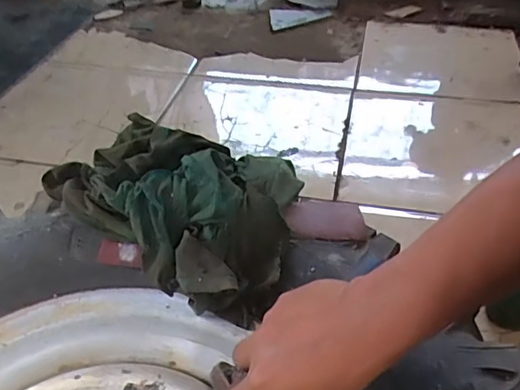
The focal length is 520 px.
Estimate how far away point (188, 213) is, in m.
0.533
